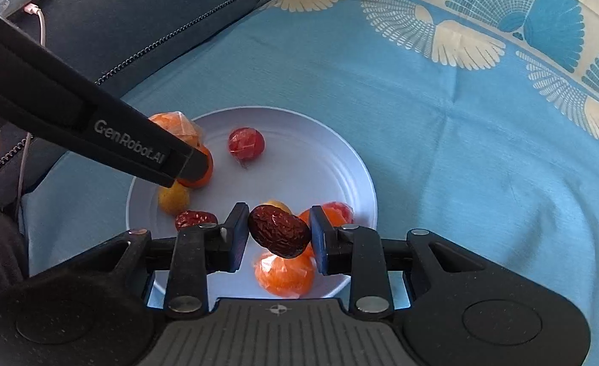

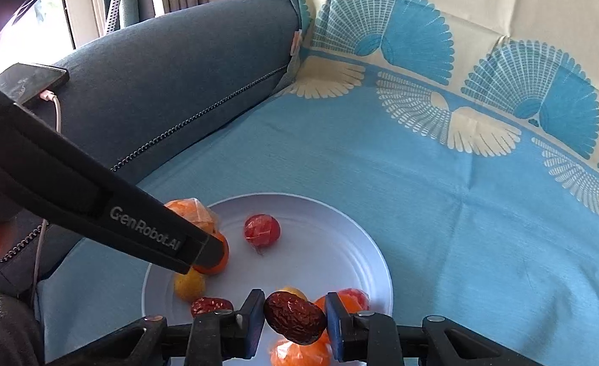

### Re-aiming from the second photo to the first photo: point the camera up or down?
down

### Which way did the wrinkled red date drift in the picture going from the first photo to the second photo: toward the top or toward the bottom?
toward the bottom

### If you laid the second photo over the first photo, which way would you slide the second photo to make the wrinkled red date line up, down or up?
up

